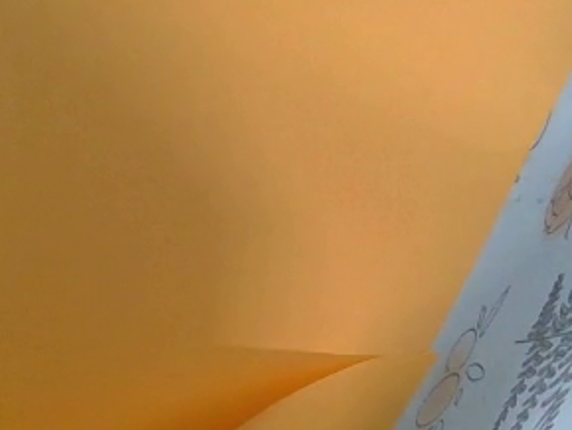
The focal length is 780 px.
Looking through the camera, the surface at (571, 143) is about 5.3 inches away.
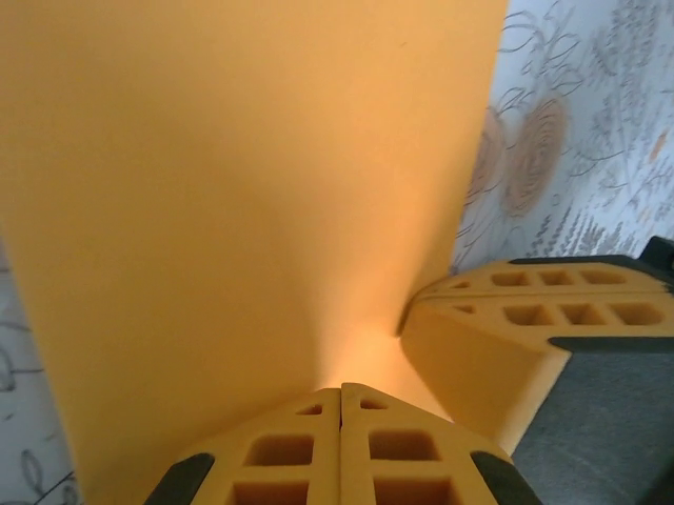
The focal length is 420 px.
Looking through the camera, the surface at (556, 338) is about 3.4 inches away.
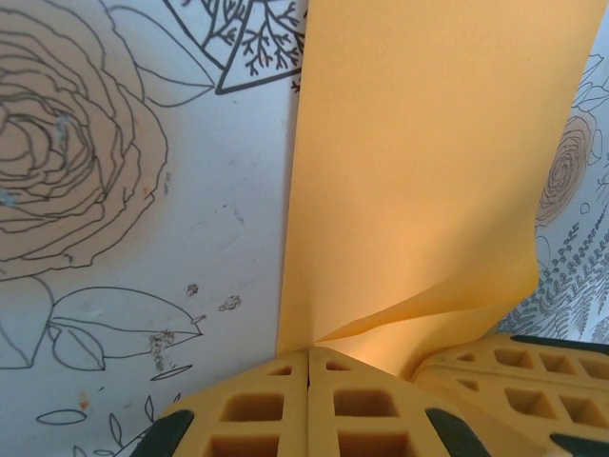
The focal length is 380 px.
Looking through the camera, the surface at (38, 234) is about 2.1 inches away.
